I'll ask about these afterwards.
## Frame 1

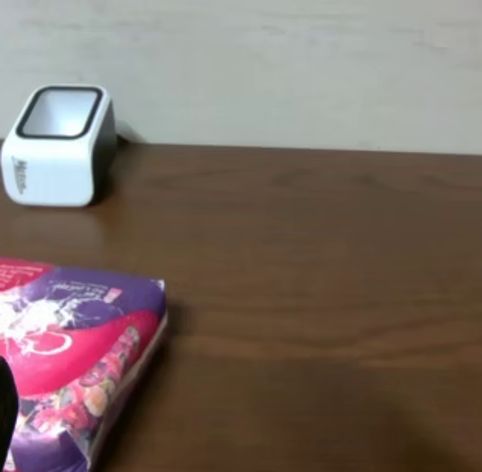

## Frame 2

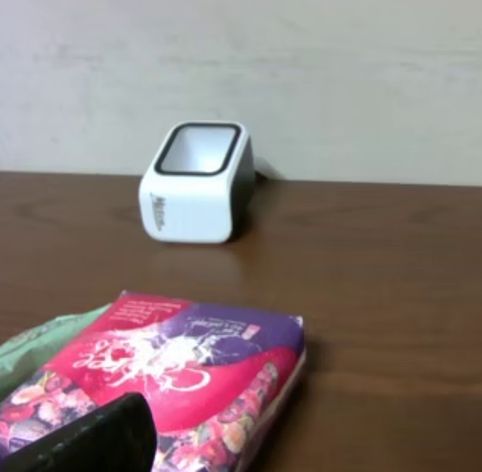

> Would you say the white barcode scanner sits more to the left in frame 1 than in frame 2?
Yes.
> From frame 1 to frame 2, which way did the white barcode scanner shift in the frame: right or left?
Right.
